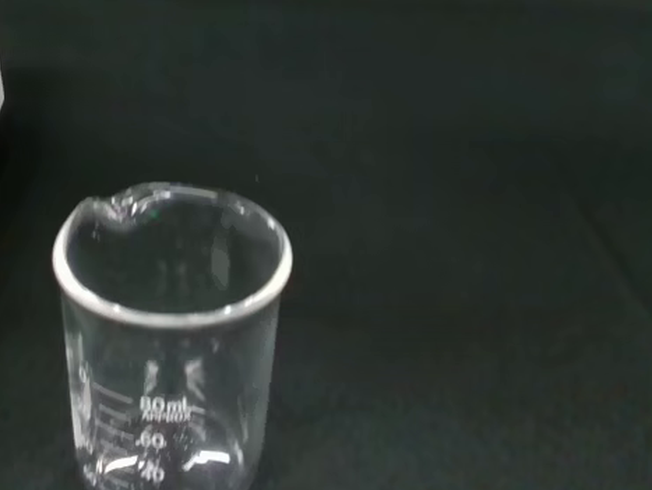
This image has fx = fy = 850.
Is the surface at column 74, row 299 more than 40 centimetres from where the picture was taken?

no

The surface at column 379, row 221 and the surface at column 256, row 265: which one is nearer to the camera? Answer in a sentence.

Out of the surface at column 379, row 221 and the surface at column 256, row 265, closest to the camera is the surface at column 256, row 265.

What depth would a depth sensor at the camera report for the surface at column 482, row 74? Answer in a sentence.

From the viewpoint of this photo, the surface at column 482, row 74 is 47.4 centimetres away.

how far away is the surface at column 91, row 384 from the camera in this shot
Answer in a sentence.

The distance between the camera and the surface at column 91, row 384 comes out to 19.1 centimetres.

